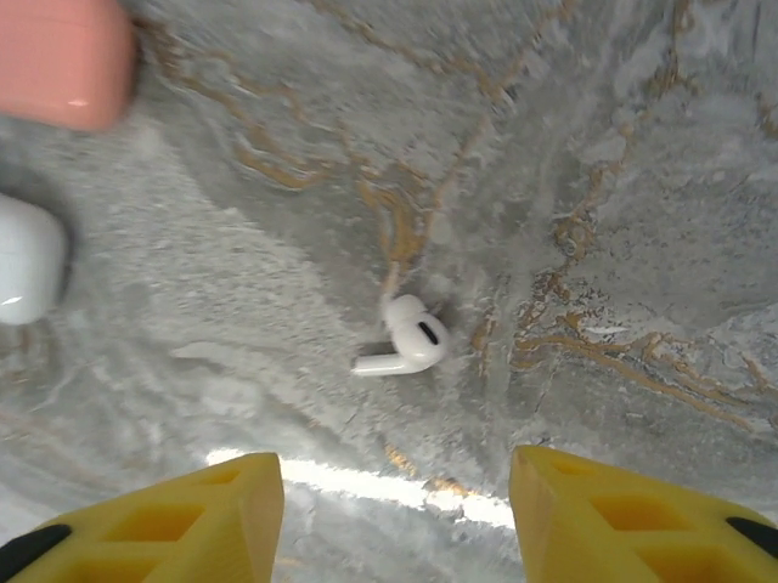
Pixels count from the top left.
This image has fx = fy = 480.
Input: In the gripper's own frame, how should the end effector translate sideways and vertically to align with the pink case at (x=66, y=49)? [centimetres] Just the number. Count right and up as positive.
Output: [-9.9, 7.6]
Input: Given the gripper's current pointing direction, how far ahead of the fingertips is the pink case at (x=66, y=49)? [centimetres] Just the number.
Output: 9.0
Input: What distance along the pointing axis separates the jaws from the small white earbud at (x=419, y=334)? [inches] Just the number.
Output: 1.8
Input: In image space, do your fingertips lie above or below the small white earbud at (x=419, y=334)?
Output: below
